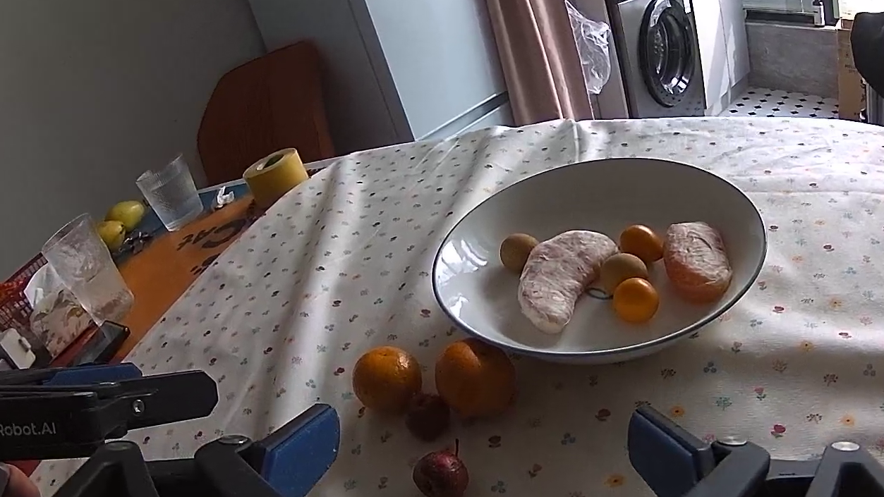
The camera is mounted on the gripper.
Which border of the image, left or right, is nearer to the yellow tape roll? left
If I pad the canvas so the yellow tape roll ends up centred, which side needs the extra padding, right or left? left
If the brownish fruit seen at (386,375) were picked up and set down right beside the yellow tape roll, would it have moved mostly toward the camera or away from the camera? away from the camera
